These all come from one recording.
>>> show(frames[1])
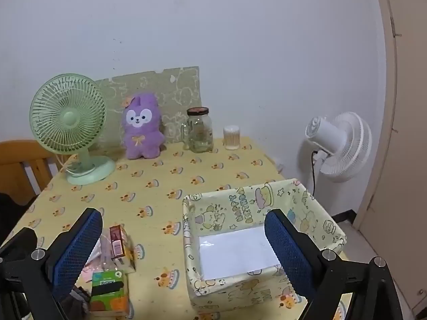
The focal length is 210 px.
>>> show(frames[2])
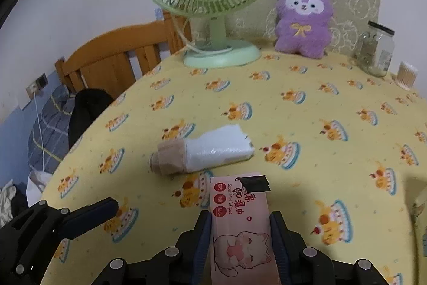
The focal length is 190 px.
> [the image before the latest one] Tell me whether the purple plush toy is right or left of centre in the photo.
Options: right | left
left
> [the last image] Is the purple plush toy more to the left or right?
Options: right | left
right
